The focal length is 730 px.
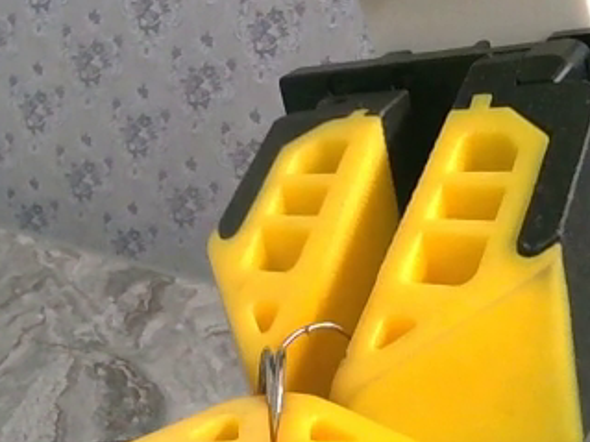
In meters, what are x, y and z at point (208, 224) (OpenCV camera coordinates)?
(-0.092, 0.003, 0.760)

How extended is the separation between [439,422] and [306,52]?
58.8 cm

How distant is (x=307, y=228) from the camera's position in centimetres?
13.0

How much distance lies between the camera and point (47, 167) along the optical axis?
30.32 inches

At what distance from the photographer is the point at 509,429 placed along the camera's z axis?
0.109m

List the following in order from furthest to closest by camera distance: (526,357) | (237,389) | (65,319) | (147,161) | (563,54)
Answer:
(147,161) > (65,319) > (237,389) > (563,54) > (526,357)

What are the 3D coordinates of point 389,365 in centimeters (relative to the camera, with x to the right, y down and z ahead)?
(1.3, 2.0, 10.2)

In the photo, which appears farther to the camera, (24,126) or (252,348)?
(24,126)

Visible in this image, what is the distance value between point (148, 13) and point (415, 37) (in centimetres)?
56.0

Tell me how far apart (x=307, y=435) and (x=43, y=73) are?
0.716 meters

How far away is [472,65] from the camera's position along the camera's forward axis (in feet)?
0.492

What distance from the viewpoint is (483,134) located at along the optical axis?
127 mm

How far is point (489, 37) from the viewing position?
16.3 cm

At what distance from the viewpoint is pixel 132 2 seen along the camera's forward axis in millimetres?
677

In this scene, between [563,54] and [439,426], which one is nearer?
[439,426]

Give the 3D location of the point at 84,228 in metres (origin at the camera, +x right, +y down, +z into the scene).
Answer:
(-0.232, 0.008, 0.792)

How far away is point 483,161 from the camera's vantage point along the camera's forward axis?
0.422ft

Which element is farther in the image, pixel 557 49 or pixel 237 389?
pixel 237 389

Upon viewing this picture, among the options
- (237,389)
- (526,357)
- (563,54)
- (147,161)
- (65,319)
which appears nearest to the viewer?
(526,357)

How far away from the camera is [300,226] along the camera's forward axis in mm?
131

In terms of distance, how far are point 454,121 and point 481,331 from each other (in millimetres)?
45

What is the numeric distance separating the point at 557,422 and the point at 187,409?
0.456m
